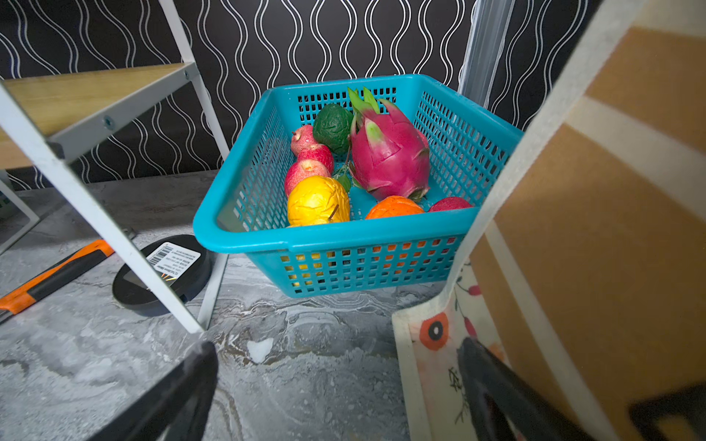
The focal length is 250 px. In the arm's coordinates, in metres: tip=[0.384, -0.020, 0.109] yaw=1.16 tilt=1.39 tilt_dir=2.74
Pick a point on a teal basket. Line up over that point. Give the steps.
Teal basket: pixel (356, 254)
Spot straight below the gripper: (346, 436)
Error right in the image: about 0.012 m
Error up in the image: about 0.073 m
Image right, in the arm's axes = (cos(yaw), sin(yaw)) = (cos(1.16), sin(1.16)) = (0.399, 0.917)
Image up, in the arm's axes = (-sin(yaw), cos(yaw)) = (-0.917, 0.399)
Move = error right * image right + error up * image up = 0.012 * (0.399, 0.917) + 0.073 * (-0.917, 0.399) = (-0.062, 0.040) m
Goal = tip + move = (0.384, -0.020) + (-0.062, 0.040) = (0.322, 0.020) m
Distance to move = sqrt((-0.062)^2 + 0.040^2) = 0.074 m
Lined up before the move (within 0.02 m)? 0.074 >= 0.02, so no
